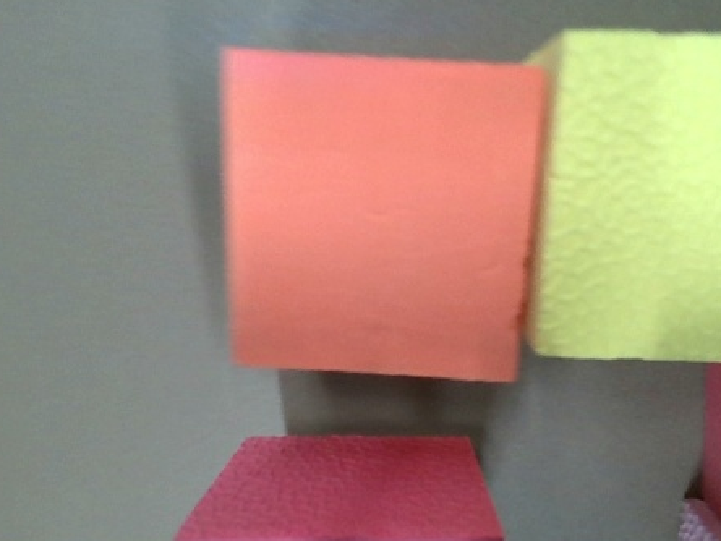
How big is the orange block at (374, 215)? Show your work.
Actual span ≈ 5.8 cm
Opposite edges: (366, 371), (384, 59)
Span in the image = √((384 - 366)² + (371 - 59)²) = 313 px
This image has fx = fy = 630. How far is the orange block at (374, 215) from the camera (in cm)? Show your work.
Depth = focal length × actual span / span in the image = 630 × 5.8 / 313 = 11.7 cm
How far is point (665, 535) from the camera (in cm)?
20.6
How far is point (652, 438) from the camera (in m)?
0.196
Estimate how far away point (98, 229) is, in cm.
18.5
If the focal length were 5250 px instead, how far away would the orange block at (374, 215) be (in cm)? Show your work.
Depth = focal length × actual span / span in the image = 5250 × 5.8 / 313 = 97.3 cm
